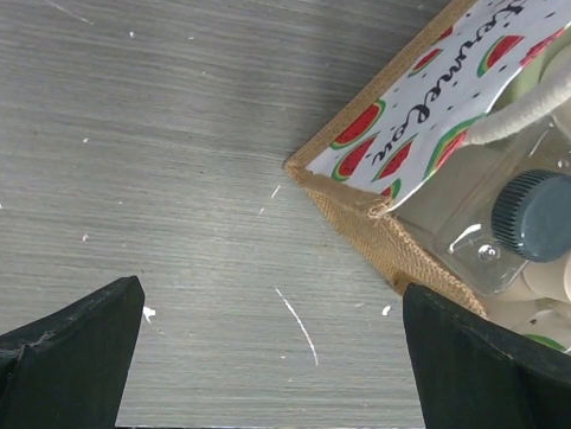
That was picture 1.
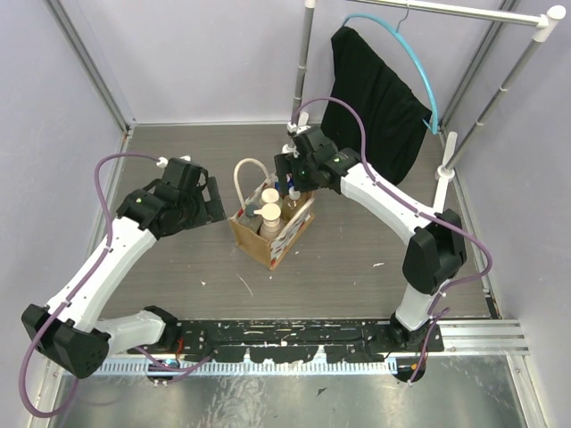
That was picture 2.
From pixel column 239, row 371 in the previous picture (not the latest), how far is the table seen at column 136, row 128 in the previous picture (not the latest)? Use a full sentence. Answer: Pixel column 239, row 371 in the previous picture (not the latest) and the table seen at column 136, row 128 in the previous picture (not the latest) sit about 0.200 m from each other.
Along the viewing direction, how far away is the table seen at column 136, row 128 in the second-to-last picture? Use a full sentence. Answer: The distance from the camera to the table seen at column 136, row 128 in the second-to-last picture is 0.305 m.
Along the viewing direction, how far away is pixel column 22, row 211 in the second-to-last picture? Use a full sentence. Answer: The estimated depth of pixel column 22, row 211 in the second-to-last picture from the camera is 0.300 m.
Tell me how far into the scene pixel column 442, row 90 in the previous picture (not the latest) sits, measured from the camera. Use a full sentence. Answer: The depth of pixel column 442, row 90 in the previous picture (not the latest) is 0.252 m.
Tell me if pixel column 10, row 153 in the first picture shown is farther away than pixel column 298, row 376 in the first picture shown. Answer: No
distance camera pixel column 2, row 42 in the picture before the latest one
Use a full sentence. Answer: The estimated depth of pixel column 2, row 42 in the picture before the latest one from the camera is 0.277 m.
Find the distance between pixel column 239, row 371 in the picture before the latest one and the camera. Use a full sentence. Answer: In camera coordinates, pixel column 239, row 371 in the picture before the latest one has a depth of 0.363 m.
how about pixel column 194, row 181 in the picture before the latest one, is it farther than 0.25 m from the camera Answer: Yes
